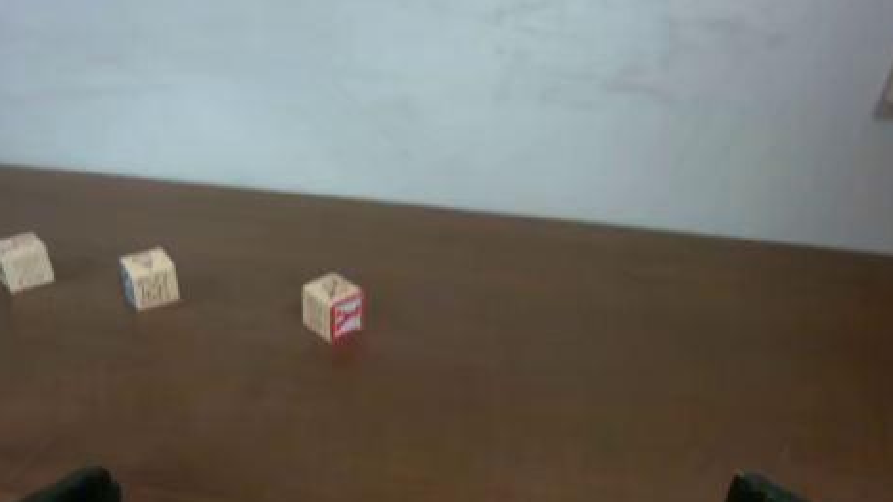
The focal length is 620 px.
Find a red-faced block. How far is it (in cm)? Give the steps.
Pixel: (332, 307)
Endpoints: (332, 273), (332, 342)
Span in the image = 342 − 273 = 69 px
Physical span ≈ 4.7 cm
Depth = focal length × physical span / span in the image = 620 × 4.7 / 69 = 42.2 cm
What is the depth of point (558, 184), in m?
0.615
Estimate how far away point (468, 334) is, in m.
0.440
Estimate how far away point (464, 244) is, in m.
0.567
